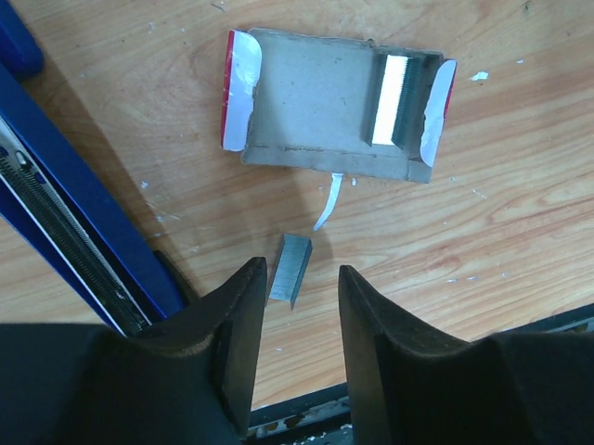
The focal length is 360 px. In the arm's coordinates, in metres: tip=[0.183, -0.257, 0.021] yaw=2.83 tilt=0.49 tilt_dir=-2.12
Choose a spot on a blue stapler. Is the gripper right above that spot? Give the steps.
Blue stapler: pixel (54, 201)
Spot straight below the gripper: (298, 258)
Gap right in the picture ≈ -0.082 m
Gap up in the picture ≈ 0.037 m
Picture right, in the arm's axes = (cos(yaw), sin(yaw)) = (cos(2.83), sin(2.83)) = (-0.952, 0.307)
Picture up, in the arm's axes = (-sin(yaw), cos(yaw)) = (-0.307, -0.952)
Move = gap right × picture right + gap up × picture up = -0.082 × (-0.952, 0.307) + 0.037 × (-0.307, -0.952) = (0.067, -0.060) m
New position = tip + move = (0.183, -0.257) + (0.067, -0.060) = (0.250, -0.317) m
Distance to move = √(0.067² + (-0.060)²) = 0.090 m
Lined up (within 0.02 m)? 0.090 ≥ 0.02, so no
